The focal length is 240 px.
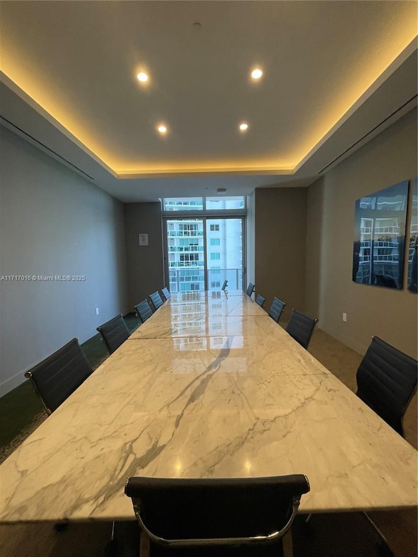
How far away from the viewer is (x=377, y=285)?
2.82 meters

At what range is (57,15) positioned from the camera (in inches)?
60.6

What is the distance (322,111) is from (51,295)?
399 centimetres

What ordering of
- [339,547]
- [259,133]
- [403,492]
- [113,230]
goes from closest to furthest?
[403,492]
[339,547]
[259,133]
[113,230]

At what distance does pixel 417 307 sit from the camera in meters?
2.30

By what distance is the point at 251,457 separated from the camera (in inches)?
27.0

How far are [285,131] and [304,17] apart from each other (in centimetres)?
149

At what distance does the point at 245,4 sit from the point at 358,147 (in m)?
2.31

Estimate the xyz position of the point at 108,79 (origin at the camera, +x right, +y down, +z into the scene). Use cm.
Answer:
(-88, -176, 207)

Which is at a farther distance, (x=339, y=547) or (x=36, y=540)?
(x=36, y=540)

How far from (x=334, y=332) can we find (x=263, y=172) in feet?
9.62

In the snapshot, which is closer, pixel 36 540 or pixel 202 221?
pixel 36 540

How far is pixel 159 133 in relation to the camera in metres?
3.00

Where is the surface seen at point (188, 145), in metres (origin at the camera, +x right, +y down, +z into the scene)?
(-0.29, -1.89, 3.35)

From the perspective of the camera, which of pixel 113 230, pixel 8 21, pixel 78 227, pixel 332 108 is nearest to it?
pixel 8 21

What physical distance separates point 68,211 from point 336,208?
4.15 meters

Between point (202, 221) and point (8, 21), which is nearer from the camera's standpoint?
point (8, 21)

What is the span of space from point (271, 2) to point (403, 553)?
306 centimetres

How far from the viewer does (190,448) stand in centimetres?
72

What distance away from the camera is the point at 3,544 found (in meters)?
1.11

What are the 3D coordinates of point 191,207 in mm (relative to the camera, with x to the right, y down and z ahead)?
(-437, -1779, 5934)

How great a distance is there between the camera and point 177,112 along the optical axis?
102 inches

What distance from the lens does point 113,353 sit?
1466 mm
